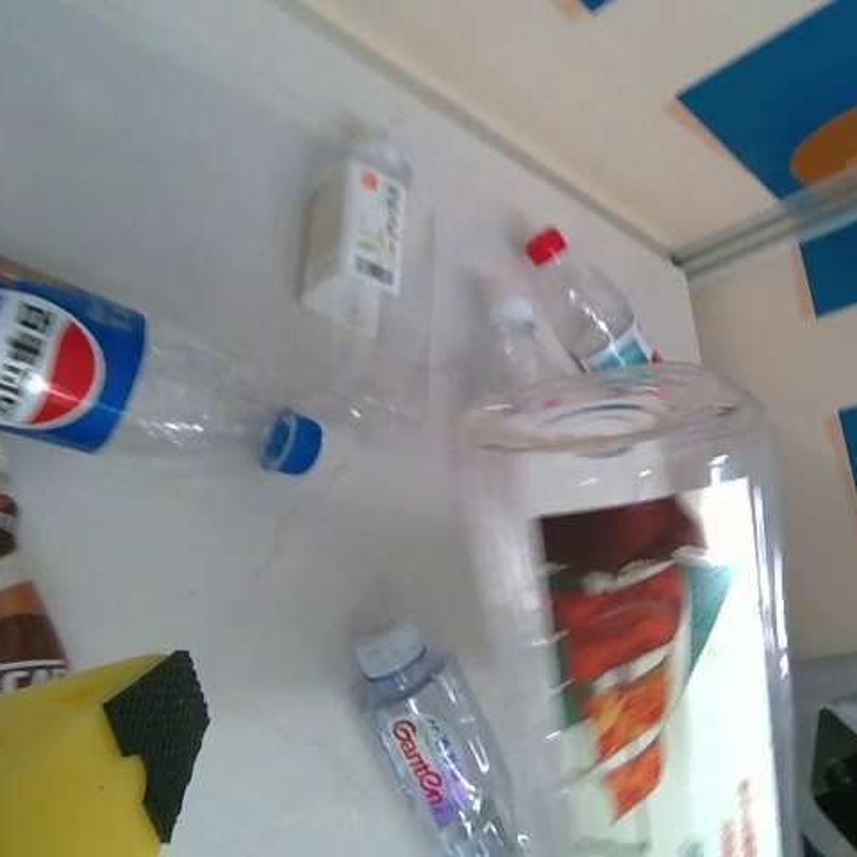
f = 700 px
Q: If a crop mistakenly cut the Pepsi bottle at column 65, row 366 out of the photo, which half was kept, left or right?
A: Right
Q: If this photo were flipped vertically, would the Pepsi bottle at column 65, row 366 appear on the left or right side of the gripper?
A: Left
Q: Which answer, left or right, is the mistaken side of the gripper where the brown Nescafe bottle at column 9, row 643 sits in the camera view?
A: Right
